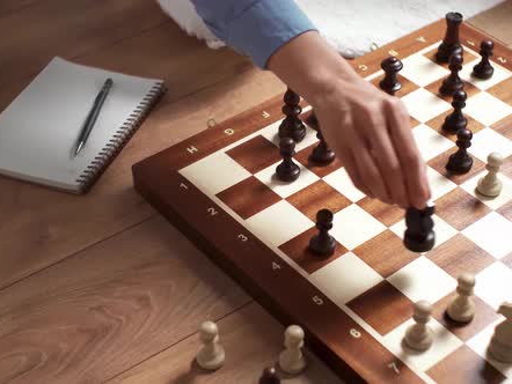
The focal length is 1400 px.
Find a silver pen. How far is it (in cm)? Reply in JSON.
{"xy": [92, 116], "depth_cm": 144.8}
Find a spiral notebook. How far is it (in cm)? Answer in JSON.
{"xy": [60, 125], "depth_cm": 144.9}
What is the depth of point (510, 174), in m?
1.355
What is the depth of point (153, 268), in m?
1.293
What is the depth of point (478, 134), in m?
1.405
